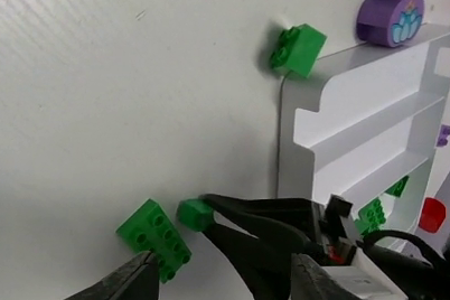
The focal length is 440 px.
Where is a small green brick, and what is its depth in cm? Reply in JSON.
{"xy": [196, 214], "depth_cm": 31.0}
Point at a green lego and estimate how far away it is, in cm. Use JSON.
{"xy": [149, 231], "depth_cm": 29.3}
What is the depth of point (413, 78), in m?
0.506
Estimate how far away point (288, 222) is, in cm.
30.6
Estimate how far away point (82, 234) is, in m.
0.265
